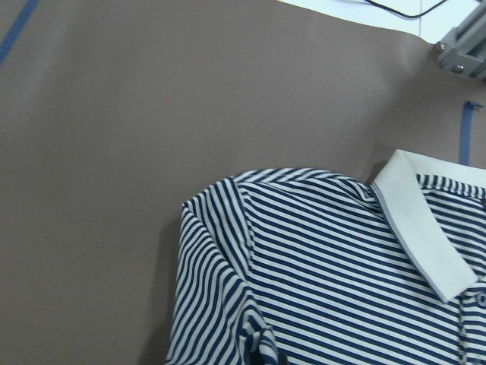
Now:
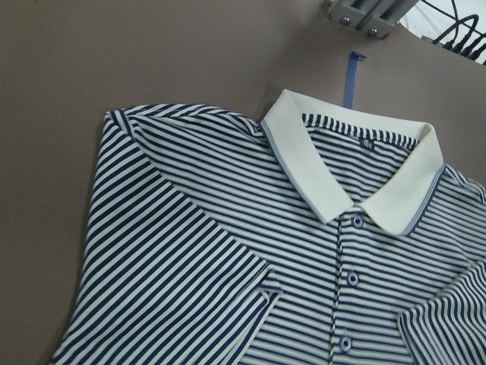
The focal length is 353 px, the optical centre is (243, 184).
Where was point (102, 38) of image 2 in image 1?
[210, 103]
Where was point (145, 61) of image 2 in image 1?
[251, 124]
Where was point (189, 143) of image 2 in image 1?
[296, 210]
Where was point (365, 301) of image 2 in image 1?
out of view
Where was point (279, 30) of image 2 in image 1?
[385, 82]
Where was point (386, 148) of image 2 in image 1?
out of view
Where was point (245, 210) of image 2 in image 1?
[356, 283]
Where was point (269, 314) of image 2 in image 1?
out of view
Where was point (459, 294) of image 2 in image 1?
out of view
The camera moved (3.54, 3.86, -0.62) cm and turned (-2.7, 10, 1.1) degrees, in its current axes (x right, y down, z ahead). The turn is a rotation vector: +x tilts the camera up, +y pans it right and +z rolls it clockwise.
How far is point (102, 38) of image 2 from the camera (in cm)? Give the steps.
In image 1: (210, 103)
Lens distortion: small
Corrected for the turn = (210, 103) rotated by (2.7, -10, -1.1) degrees = (144, 84)
Shift in y = 84 - 38 = 46 px
Pixels from centre = 84 - 184 = -100 px
Depth = (focal length * move down - pixels from centre * move ahead) / shift = (353 * 3.86 - (-100) * (-0.62)) / 46 = (1362.58 - 62) / 46 = 1300.58 / 46 = 28.3 cm
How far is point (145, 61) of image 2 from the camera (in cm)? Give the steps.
In image 1: (251, 124)
Lens distortion: small
Corrected for the turn = (251, 124) rotated by (2.7, -10, -1.1) degrees = (187, 106)
Shift in y = 106 - 61 = 45 px
Pixels from centre = 106 - 184 = -78 px
Depth = (focal length * move down - pixels from centre * move ahead) / shift = (353 * 3.86 - (-78) * (-0.62)) / 45 = (1362.58 - 48.36) / 45 = 1314.22 / 45 = 29.2 cm
